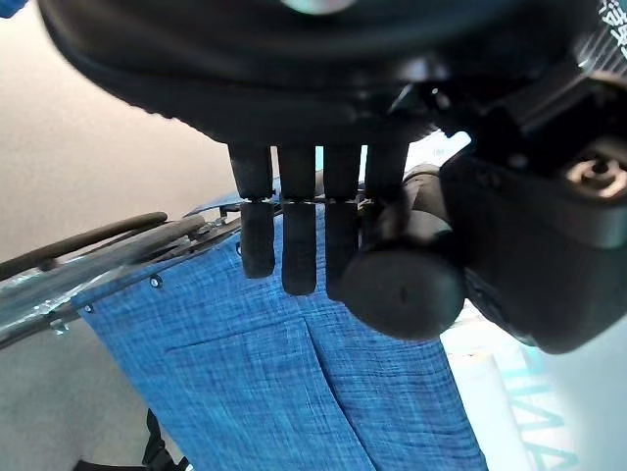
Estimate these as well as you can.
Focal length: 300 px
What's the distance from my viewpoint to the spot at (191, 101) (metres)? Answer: about 0.067 metres
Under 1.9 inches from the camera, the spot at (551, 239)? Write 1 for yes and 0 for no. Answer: 0
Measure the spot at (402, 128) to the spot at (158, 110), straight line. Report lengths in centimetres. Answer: about 5.9 centimetres
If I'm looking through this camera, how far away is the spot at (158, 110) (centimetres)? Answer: about 7.0 centimetres
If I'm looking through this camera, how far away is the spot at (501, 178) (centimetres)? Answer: about 6.2 centimetres
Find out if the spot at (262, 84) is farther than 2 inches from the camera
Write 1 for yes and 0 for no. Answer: 1
